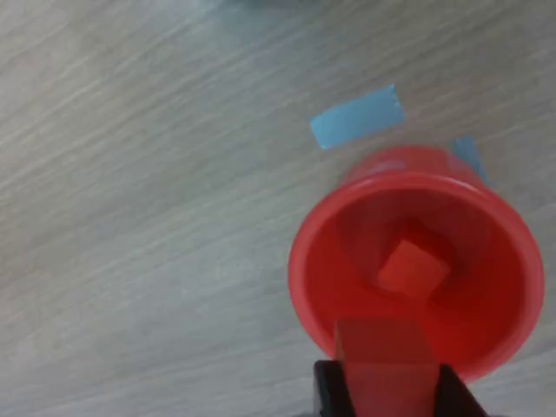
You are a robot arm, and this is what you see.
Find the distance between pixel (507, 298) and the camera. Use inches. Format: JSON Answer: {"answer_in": 8.4}
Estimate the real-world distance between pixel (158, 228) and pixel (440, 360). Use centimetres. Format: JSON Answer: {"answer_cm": 16.9}
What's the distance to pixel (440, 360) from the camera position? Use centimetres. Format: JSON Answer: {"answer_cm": 22.5}
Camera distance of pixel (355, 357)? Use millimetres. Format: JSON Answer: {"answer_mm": 140}
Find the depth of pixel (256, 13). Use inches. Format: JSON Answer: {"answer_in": 9.9}
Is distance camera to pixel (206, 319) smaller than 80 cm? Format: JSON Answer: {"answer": true}
